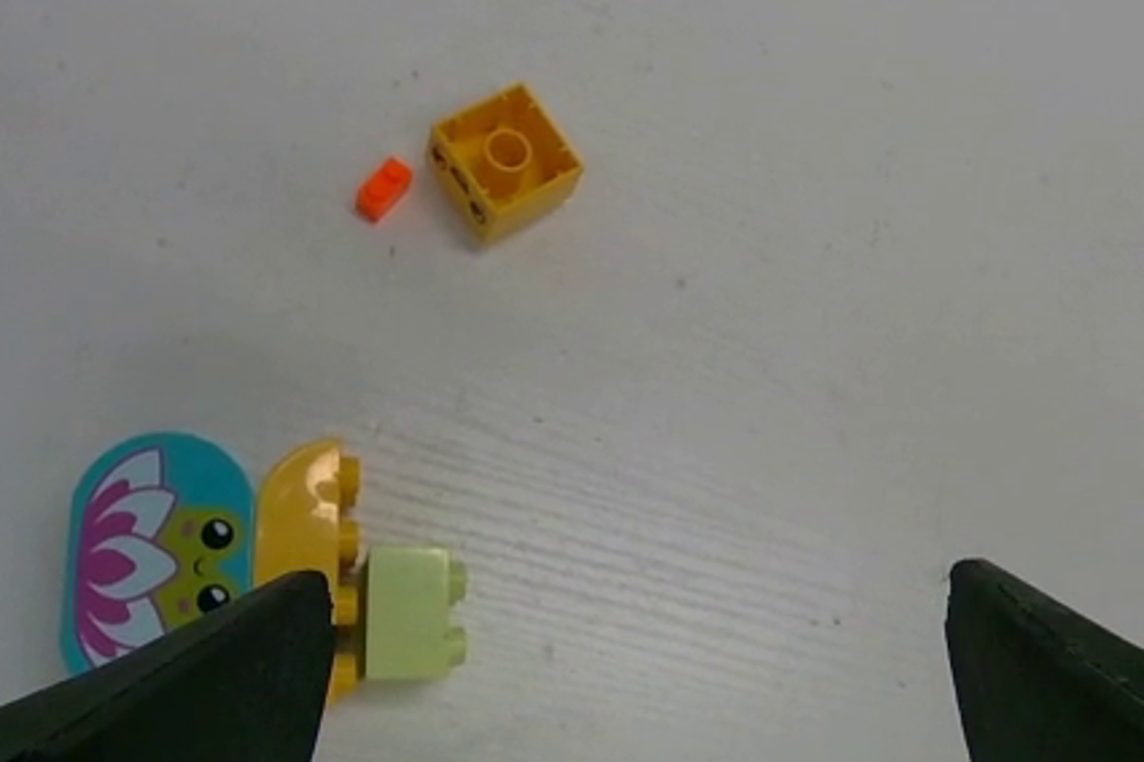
Input: Guess the length of the pale yellow-green plastic brick.
Output: 32 millimeters
Input: Determine the physical width of the pale yellow-green plastic brick.
Output: 21 millimeters
Input: What's the depth of the pale yellow-green plastic brick in this frame?
Output: 251 millimeters
